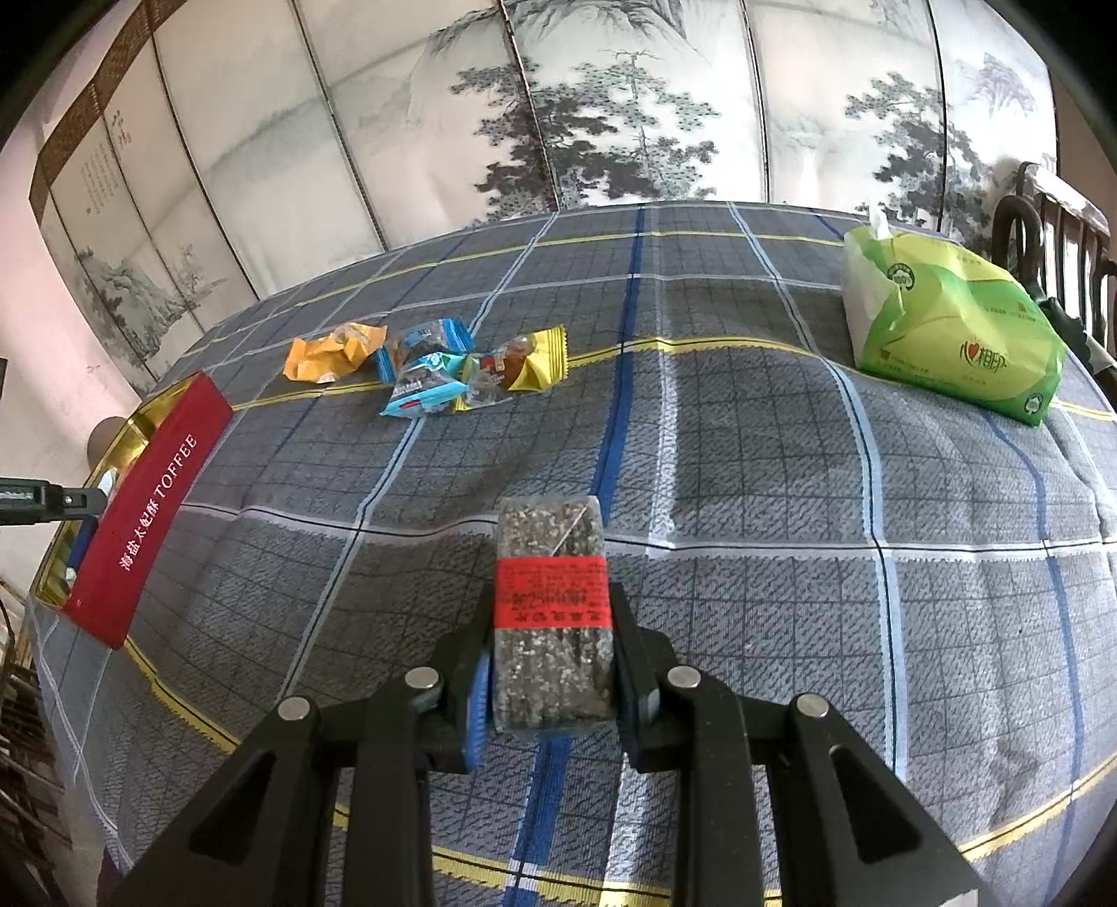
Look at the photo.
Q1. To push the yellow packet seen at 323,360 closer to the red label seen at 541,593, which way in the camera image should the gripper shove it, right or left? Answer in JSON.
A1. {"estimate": "right"}

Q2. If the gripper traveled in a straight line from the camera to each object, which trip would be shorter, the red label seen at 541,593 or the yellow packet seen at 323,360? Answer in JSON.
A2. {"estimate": "the red label"}

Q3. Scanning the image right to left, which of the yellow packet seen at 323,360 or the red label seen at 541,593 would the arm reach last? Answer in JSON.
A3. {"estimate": "the yellow packet"}

